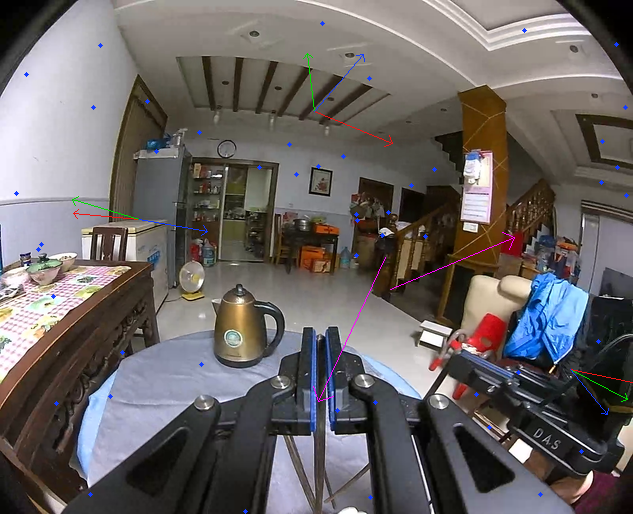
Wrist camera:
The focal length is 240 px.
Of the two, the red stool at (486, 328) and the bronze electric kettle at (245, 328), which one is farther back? red stool
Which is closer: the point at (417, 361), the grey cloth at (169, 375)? grey cloth at (169, 375)
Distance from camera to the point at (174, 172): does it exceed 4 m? No
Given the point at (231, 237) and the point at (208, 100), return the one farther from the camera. point at (231, 237)
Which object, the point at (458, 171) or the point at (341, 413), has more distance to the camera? point at (458, 171)
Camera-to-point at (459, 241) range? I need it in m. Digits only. 2.08
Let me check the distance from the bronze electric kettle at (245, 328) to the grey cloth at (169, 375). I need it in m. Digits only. 0.26
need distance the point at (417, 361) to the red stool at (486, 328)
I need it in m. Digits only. 0.64
